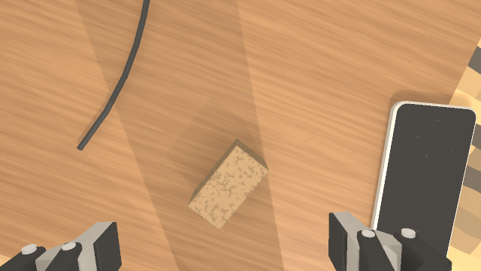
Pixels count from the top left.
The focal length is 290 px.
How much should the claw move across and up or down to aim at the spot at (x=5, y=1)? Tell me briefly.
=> The move is 18.2 cm to the left and 13.7 cm up.
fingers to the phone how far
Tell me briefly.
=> Distance is 20.3 cm.
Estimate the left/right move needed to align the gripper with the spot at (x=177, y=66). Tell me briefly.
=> That's 4.4 cm to the left.
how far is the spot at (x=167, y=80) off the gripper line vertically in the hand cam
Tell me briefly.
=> Target offset 7.4 cm up.
